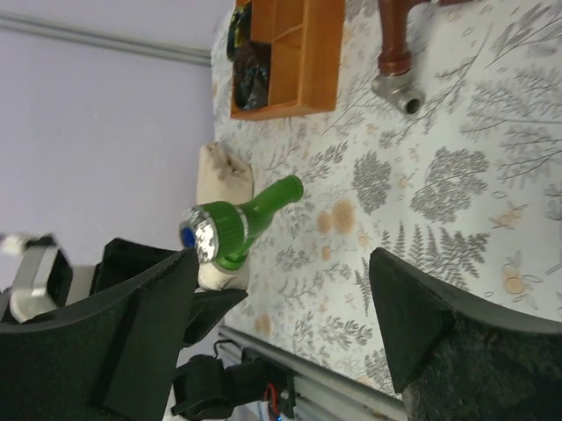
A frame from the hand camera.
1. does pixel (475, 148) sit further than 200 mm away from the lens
Yes
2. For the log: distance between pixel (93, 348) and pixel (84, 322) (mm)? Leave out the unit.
6
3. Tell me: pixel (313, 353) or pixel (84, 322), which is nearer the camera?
pixel (84, 322)
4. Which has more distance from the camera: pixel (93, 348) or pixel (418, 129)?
pixel (418, 129)
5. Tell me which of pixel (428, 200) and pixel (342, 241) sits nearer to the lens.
pixel (428, 200)
